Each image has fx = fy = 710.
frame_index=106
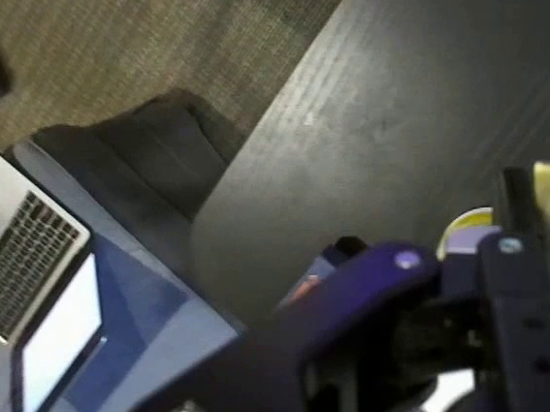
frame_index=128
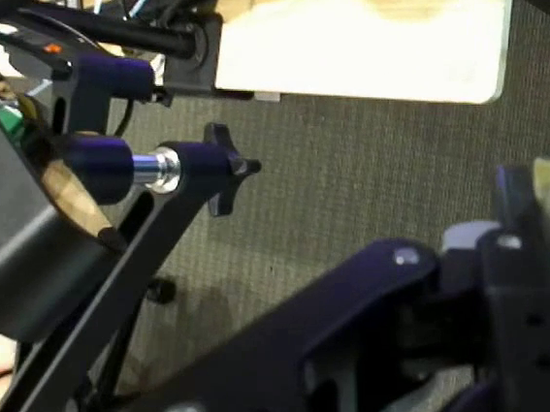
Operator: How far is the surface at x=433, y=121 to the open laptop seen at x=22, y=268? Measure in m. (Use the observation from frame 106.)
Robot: 0.85 meters
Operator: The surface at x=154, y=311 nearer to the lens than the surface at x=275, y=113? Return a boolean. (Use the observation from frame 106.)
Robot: false
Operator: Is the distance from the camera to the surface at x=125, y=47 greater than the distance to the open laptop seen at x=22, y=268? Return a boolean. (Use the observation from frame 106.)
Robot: true
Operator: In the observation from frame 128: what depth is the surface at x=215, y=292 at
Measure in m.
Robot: 1.90 meters
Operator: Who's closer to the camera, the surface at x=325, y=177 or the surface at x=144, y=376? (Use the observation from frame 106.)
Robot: the surface at x=325, y=177
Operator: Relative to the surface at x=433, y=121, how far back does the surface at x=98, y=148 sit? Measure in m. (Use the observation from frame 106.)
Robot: 0.63 meters
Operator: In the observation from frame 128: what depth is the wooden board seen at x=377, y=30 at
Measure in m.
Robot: 0.67 meters
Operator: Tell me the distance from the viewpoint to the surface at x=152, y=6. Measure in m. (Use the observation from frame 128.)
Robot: 0.81 meters
